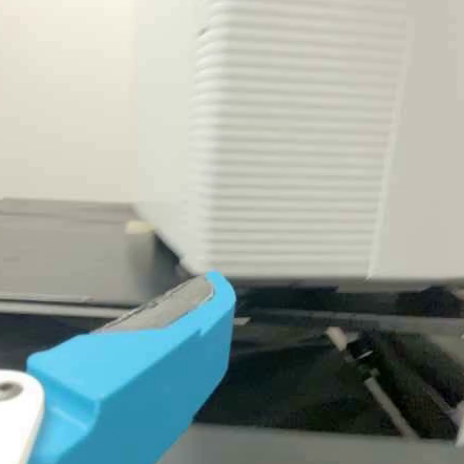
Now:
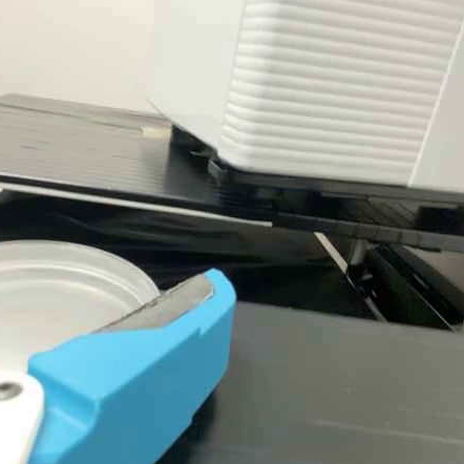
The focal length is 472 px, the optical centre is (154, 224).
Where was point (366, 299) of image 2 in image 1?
[366, 381]
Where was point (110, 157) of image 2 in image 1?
[92, 262]
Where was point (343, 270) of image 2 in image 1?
[341, 348]
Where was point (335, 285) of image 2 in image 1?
[332, 366]
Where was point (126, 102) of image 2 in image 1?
[114, 196]
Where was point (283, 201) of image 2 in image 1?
[257, 296]
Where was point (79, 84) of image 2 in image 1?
[68, 183]
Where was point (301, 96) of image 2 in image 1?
[252, 205]
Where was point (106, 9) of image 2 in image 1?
[89, 115]
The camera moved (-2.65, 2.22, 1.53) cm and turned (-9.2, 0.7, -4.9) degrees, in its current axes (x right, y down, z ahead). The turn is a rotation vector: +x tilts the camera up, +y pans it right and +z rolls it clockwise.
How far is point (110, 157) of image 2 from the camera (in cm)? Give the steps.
Same point in image 1: (92, 262)
Lens distortion: small
Without the rotation = (92, 262) rotated by (9.2, -0.7, 4.9) degrees = (86, 180)
Parallax in x = 86 - 110 = -24 px
Pixels from centre = 86 - 154 = -68 px
Depth = (focal length * move right - pixels from centre * move ahead) / parallax = (472 * (-2.65) - (-68) * 1.53) / (-24) = (-1250.8 - (-104.04)) / (-24) = -1146.76 / (-24) = 47.8 cm
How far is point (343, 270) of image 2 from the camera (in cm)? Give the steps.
Same point in image 1: (341, 348)
Lens distortion: small
Without the rotation = (341, 348) rotated by (9.2, -0.7, 4.9) degrees = (321, 284)
Parallax in x = 321 - 343 = -22 px
Pixels from centre = 321 - 154 = 167 px
Depth = (focal length * move right - pixels from centre * move ahead) / parallax = (472 * (-2.65) - 167 * 1.53) / (-22) = (-1250.8 - 255.51) / (-22) = -1506.31 / (-22) = 68.5 cm
